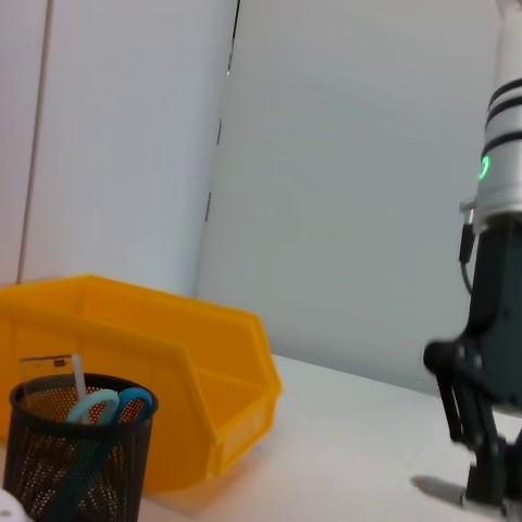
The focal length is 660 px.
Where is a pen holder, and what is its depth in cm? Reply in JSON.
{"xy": [77, 451], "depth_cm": 35.7}
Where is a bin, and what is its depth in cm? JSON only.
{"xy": [148, 359], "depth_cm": 47.4}
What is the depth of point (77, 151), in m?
0.633
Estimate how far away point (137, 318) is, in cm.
61.7
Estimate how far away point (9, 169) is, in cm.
54.8
